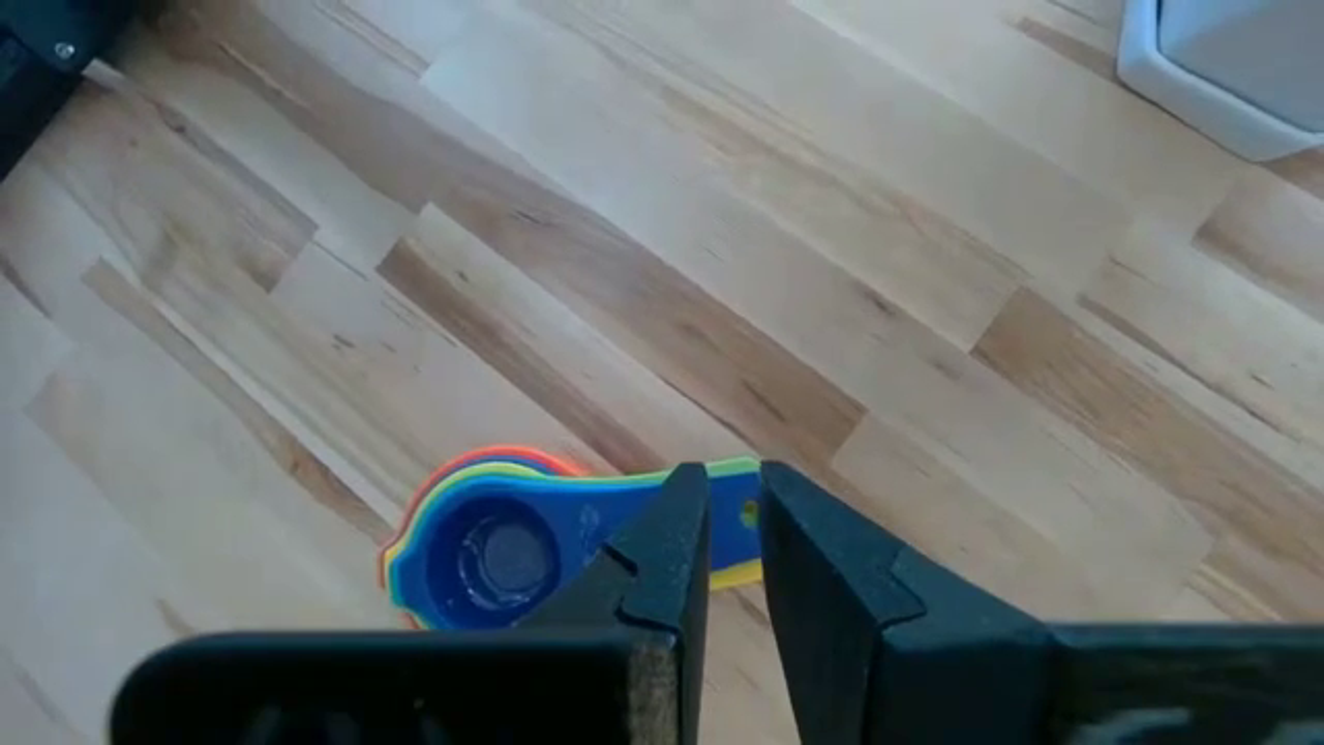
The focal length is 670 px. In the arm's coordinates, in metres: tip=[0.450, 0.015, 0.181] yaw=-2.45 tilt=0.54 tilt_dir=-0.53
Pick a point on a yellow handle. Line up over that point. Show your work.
Yellow handle: at (735, 572)
Where the gripper would land: (787, 481)
Offset right in the picture: about -0.016 m
Offset up in the picture: about -0.031 m
Picture right, in the arm's axes = (cos(yaw), sin(yaw)) = (cos(-2.45), sin(-2.45)) = (-0.770, -0.638)
Picture up, in the arm's axes = (-sin(yaw), cos(yaw)) = (0.638, -0.770)
Move = offset right * picture right + offset up * picture up = -0.016 * (-0.770, -0.638) + (-0.031) * (0.638, -0.770) = (-0.007, 0.034) m
Goal = tip + move = (0.450, 0.015) + (-0.007, 0.034) = (0.443, 0.049) m
Distance to move = sqrt((-0.007)^2 + 0.034^2) = 0.035 m
Lined up before the move (within 0.02 m)? 0.035 >= 0.02, so no
